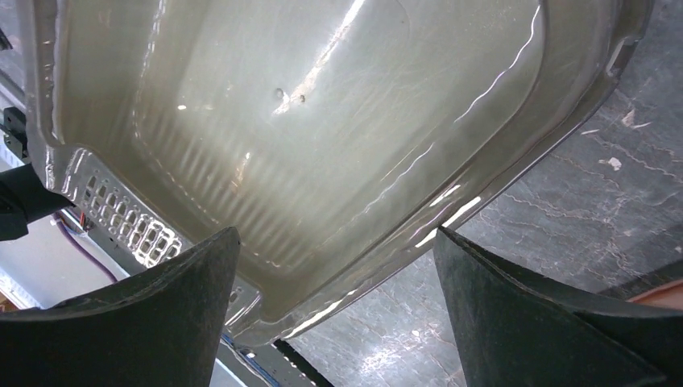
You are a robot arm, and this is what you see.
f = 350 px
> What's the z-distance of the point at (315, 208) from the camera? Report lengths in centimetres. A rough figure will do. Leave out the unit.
30
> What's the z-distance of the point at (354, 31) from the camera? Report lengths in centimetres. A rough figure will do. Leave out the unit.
22
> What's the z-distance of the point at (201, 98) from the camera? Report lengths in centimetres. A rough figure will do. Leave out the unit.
29
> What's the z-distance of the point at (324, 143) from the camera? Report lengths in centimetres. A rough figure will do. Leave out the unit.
26
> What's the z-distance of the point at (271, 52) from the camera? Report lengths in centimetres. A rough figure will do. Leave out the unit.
25
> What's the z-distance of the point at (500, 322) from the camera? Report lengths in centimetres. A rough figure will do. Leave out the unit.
9
